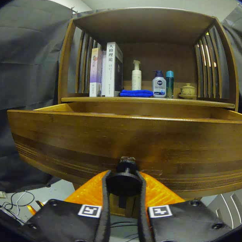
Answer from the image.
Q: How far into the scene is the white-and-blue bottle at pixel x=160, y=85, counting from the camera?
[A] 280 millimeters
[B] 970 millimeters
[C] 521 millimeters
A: [C]
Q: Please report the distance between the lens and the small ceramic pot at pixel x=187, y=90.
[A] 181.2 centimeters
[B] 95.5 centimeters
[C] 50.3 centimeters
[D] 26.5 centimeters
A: [C]
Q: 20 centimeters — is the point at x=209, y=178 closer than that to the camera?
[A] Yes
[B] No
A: [A]
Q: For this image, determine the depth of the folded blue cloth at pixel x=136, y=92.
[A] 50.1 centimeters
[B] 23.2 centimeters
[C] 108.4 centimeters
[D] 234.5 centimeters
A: [A]
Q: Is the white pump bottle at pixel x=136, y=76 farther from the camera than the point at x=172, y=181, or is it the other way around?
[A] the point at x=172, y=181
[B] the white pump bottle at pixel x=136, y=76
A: [B]
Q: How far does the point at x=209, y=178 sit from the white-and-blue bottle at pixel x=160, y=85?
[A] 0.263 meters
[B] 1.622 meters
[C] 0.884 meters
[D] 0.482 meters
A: [D]
